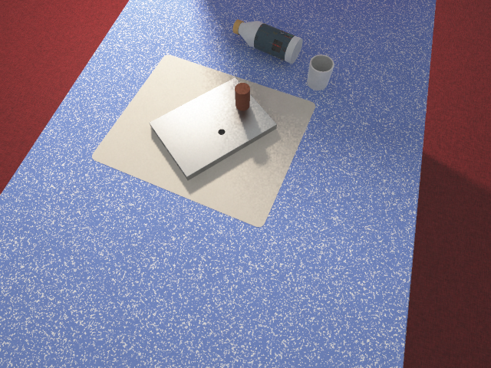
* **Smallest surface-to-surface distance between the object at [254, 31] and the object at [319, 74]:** 46 millimeters
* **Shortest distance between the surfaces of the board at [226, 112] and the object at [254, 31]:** 94 millimeters
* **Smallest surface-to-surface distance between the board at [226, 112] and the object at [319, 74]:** 121 millimeters
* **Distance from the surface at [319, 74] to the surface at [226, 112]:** 200 millimeters
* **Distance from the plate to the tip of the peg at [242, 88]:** 49 millimeters
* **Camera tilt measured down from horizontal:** 64 degrees
